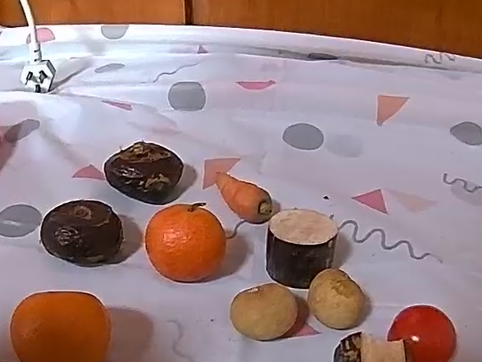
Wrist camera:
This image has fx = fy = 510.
Query: Moving the dark round fruit @ (84, 230) toward the red tomato @ (425, 330): up or down, as seen in the picture?
(A) down
(B) up
Result: A
Query: With respect to the picture, does the red tomato @ (425, 330) head down or up to reach the small carrot?
(A) up
(B) down
Result: A
Query: In the wrist camera image, does the small carrot need to be moved right or left to be at the dark round fruit @ (84, 230)?
(A) left
(B) right
Result: A
Query: In the photo, is the red tomato @ (425, 330) further right or further left than the dark round fruit @ (84, 230)?
(A) left
(B) right
Result: B
Query: Would the gripper, opening to 60 mm, be wide enough for the dark round fruit @ (84, 230)?
(A) No
(B) Yes
Result: B
